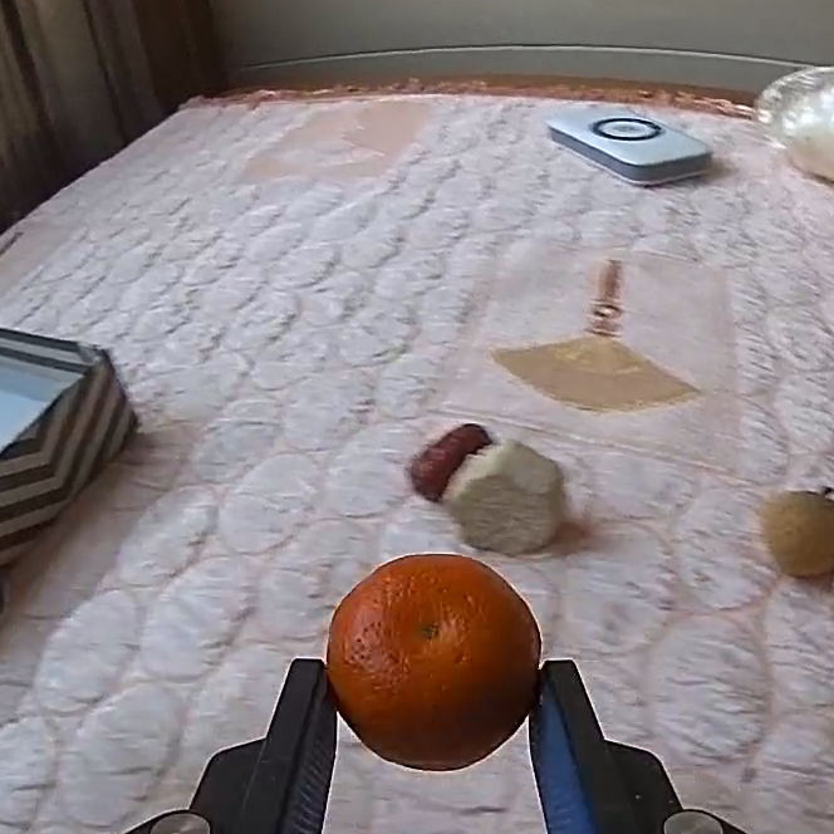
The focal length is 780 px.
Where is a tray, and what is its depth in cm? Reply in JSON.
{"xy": [62, 465], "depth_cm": 24.5}
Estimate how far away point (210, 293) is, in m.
0.348
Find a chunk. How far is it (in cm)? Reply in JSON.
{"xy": [510, 499], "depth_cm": 20.6}
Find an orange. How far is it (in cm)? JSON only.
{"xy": [432, 678], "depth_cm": 10.7}
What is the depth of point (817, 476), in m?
0.223
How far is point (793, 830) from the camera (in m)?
0.148
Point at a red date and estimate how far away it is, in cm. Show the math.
Pixel: (447, 459)
Edges: (415, 493), (474, 424)
Size in pixels = √((474 − 415)² + (493 − 424)²) = 91 px
Real size ≈ 2.7 cm
Depth = focal length × real size / size in pixels = 780 × 2.7 / 91 = 23.1 cm
